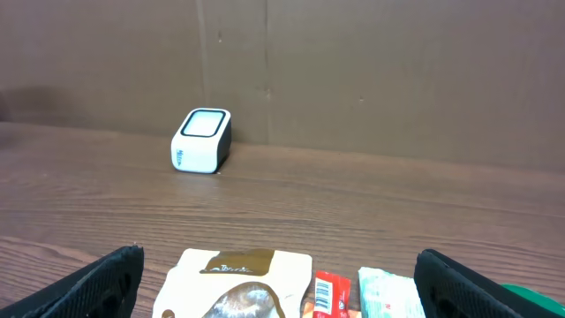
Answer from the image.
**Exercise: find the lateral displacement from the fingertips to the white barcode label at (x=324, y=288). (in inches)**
right by 1.6

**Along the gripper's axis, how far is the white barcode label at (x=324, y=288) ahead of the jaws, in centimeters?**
11.4

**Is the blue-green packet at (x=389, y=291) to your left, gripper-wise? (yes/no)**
no

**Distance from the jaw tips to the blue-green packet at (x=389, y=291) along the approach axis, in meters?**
0.122

